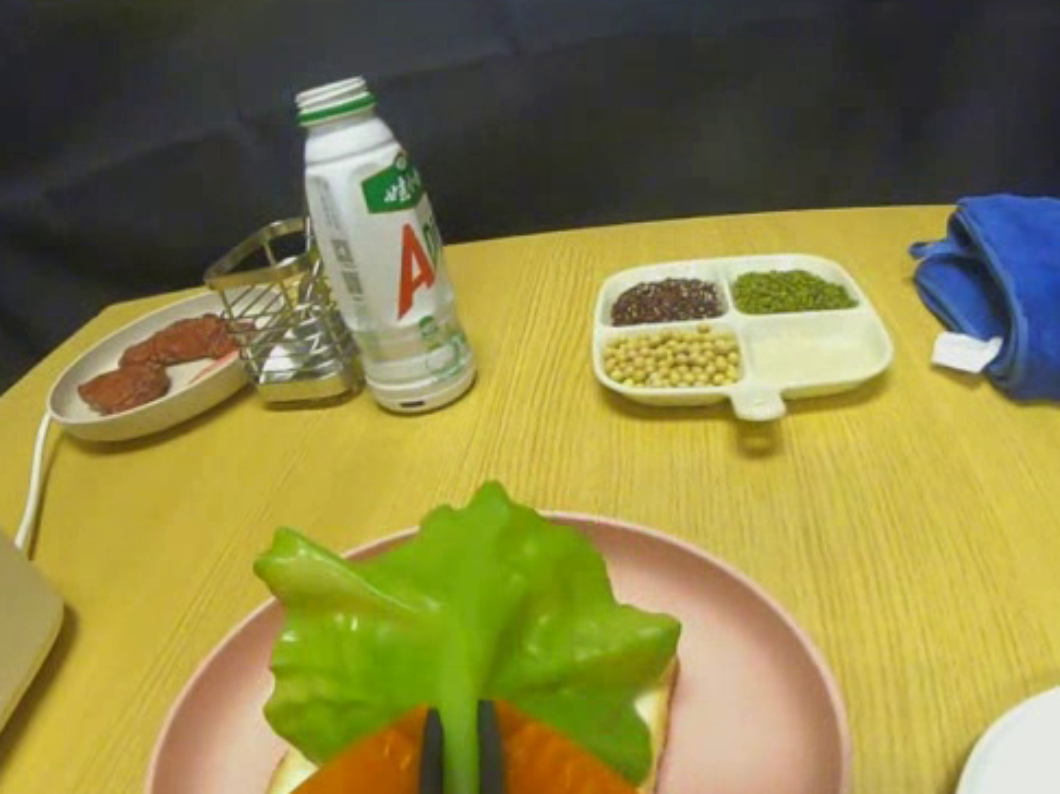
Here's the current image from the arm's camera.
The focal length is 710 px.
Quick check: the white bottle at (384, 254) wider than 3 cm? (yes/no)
Yes
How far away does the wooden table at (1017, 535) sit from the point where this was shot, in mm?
Roughly 221 mm.
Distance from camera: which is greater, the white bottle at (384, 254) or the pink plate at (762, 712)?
The white bottle, by depth.
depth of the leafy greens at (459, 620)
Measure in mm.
160 mm from the camera.
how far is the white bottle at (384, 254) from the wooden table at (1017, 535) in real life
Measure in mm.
The distance is about 327 mm.
